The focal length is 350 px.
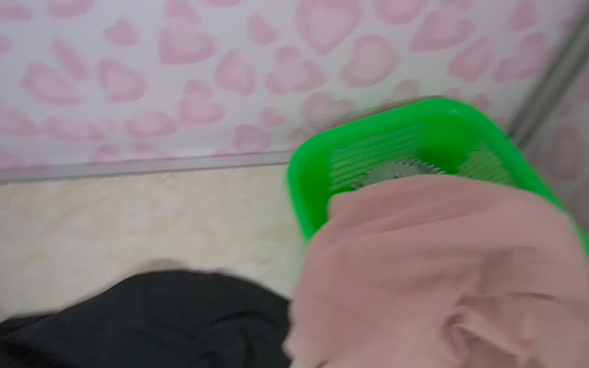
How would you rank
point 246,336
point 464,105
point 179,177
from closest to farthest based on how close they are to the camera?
1. point 246,336
2. point 464,105
3. point 179,177

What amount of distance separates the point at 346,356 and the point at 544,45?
0.437m

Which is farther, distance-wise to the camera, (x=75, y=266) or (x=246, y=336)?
(x=75, y=266)

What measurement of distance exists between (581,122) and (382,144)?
0.253m

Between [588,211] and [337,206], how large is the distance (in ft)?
1.105

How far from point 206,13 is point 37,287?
0.371 metres

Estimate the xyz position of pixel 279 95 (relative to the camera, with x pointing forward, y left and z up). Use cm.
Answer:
(47.9, 1.9, 10.9)

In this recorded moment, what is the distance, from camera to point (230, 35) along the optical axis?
16.19 inches

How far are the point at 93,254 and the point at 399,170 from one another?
0.411 m

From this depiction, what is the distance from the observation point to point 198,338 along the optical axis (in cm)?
40.5

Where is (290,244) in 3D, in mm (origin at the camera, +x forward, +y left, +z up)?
(459, 4, -74)

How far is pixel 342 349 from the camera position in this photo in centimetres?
21.4

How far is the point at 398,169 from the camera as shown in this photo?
1.509ft

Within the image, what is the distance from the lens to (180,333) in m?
0.408

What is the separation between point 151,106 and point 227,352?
1.019 ft

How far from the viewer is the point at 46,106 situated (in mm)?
480

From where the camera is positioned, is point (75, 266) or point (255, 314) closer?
point (255, 314)

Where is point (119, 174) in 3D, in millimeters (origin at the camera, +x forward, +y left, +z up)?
(533, 256, 12)

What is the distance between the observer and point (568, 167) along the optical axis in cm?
46.1

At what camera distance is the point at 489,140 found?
41.5 centimetres

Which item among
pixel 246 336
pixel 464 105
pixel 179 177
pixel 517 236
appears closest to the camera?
pixel 517 236

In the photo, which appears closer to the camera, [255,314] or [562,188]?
[255,314]

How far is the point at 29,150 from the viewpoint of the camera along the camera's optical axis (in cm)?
54.0
